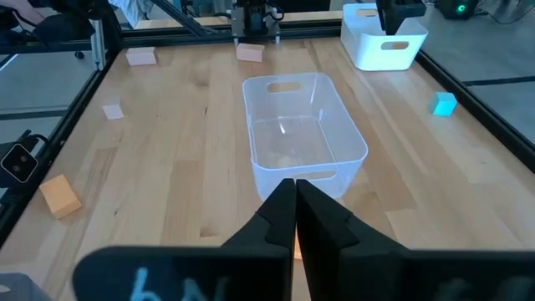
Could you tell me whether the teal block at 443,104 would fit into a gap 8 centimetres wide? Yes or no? Yes.
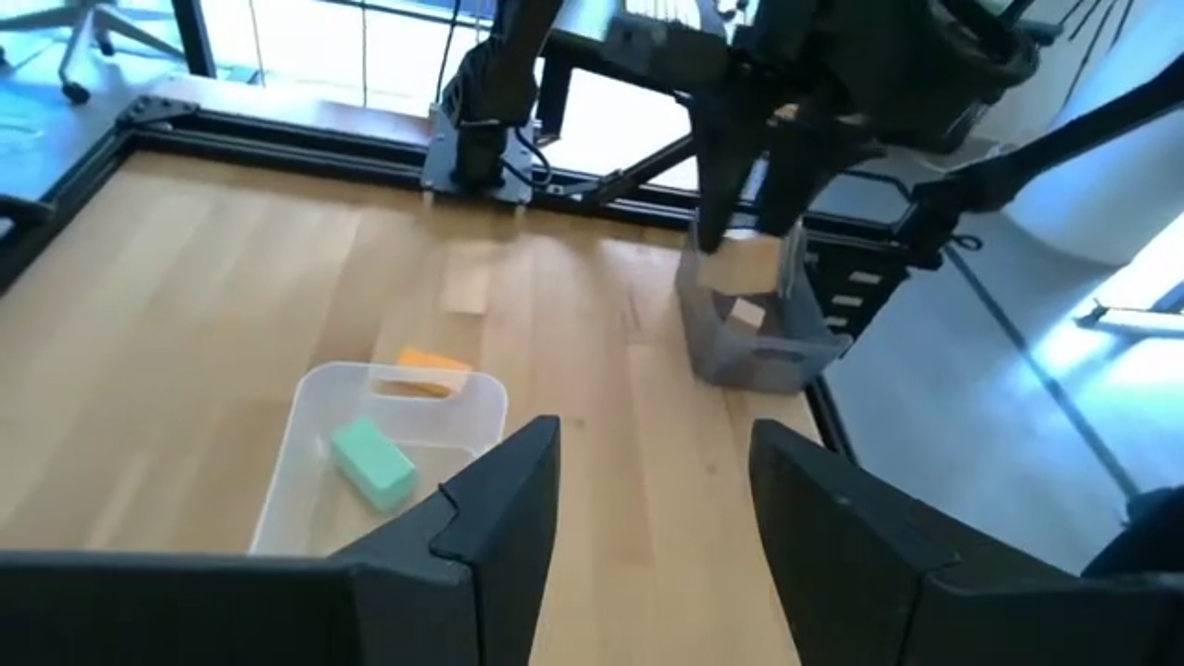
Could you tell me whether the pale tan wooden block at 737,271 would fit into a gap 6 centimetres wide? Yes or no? Yes.
